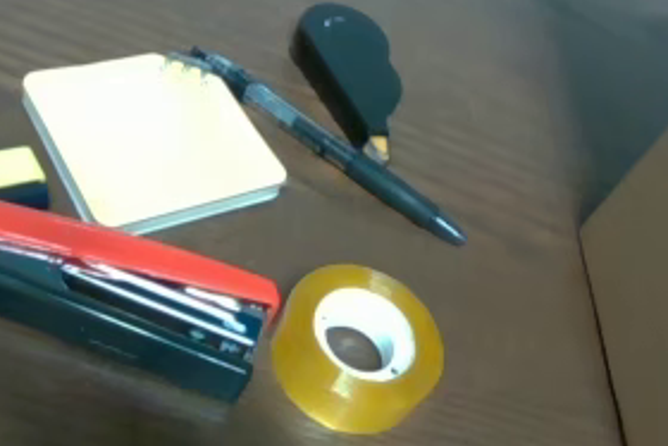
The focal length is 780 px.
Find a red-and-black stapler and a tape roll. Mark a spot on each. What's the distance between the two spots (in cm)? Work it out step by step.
Red-and-black stapler: at (139, 301), depth ≈ 24.2 cm
Tape roll: at (351, 304), depth ≈ 26.6 cm
Difference across the image ≈ 6.9 cm
Depth difference = 26.6 − 24.2 = 2.4 cm
Straight-line distance = √(difference across the image² + depth difference²) = √(6.9² + 2.4²) = 7.3 cm
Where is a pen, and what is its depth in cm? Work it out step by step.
Pixel: (378, 182)
Edge pixels: (191, 50), (463, 239)
Size in pixels = √((463 − 191)² + (239 − 50)²) = 331 px
Actual size ≈ 14.4 cm
Depth = focal length × actual size ÷ size in pixels = 780 × 14.4 ÷ 331 = 33.9 cm
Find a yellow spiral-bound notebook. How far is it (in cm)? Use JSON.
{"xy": [161, 153], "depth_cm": 29.4}
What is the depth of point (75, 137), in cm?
28.8
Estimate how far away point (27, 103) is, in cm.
29.7
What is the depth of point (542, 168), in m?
0.374
